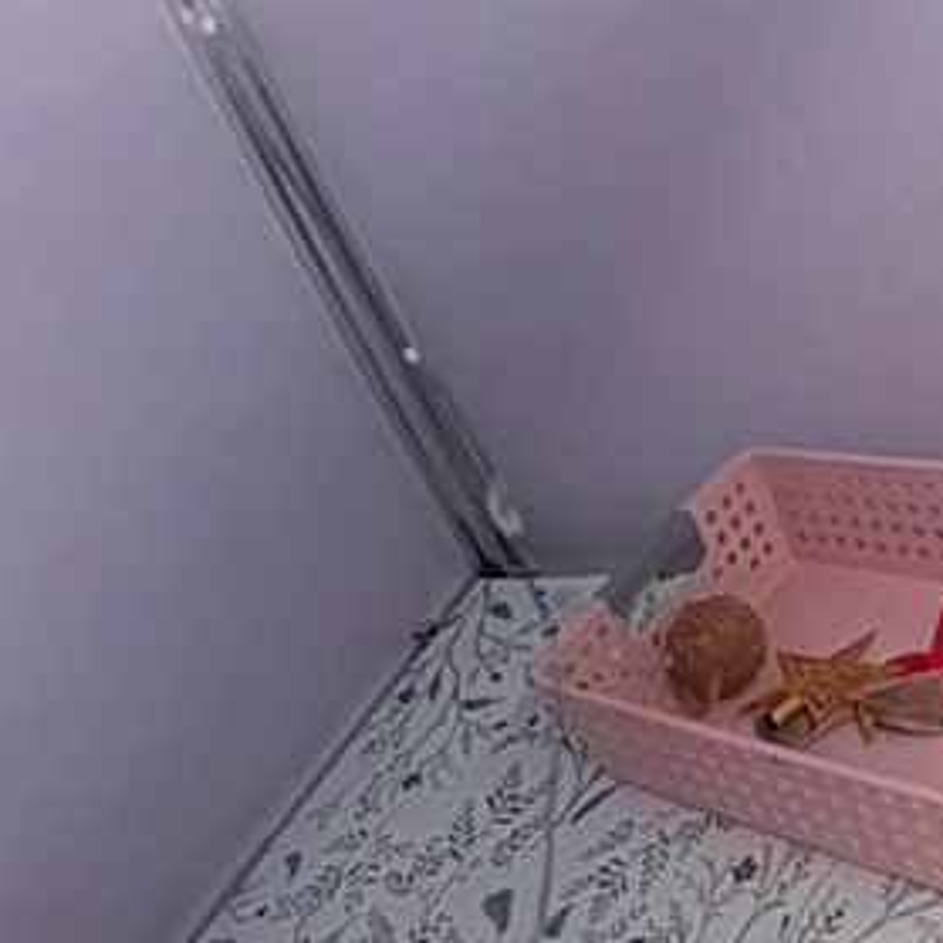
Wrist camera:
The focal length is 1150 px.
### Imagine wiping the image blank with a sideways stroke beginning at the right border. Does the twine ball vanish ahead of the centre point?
yes

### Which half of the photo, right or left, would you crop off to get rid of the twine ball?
right

